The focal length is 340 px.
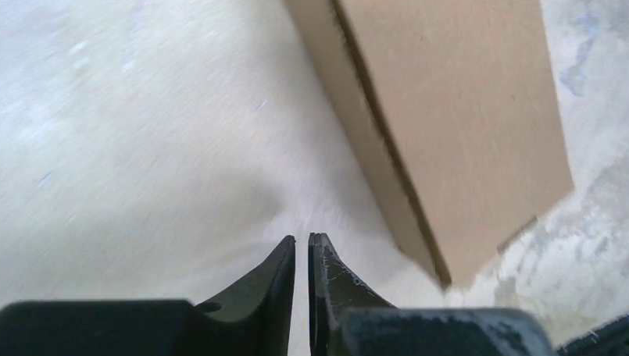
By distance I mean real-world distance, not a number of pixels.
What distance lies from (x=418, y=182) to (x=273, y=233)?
7.8 cm

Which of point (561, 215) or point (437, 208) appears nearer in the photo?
point (437, 208)

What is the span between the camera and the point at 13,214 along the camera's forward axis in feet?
0.433

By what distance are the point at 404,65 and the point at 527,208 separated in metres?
0.106

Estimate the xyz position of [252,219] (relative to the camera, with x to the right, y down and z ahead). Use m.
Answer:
(-0.031, 0.021, 0.169)

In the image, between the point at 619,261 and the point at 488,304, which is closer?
the point at 488,304

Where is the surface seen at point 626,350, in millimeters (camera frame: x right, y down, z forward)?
(316, 175, 328)

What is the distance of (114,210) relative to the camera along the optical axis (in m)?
0.145

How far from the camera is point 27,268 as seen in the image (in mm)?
137

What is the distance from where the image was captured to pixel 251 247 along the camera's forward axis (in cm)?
17.2

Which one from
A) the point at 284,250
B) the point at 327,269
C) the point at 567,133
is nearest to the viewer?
the point at 327,269

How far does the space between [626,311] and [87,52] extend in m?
0.516

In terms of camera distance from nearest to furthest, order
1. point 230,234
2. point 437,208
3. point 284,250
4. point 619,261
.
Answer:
point 284,250
point 437,208
point 230,234
point 619,261

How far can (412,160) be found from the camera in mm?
136

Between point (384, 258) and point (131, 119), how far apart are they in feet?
0.507

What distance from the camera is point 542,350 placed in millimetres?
31

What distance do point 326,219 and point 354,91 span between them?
78 mm

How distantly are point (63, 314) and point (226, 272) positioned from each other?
14.0cm

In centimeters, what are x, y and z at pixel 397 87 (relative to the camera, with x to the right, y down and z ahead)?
(3.1, -3.4, 12.5)

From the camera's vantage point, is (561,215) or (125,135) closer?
(125,135)

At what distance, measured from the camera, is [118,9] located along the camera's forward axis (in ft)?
0.432

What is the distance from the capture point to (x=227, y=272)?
0.170 meters

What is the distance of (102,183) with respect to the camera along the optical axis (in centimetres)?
14.1
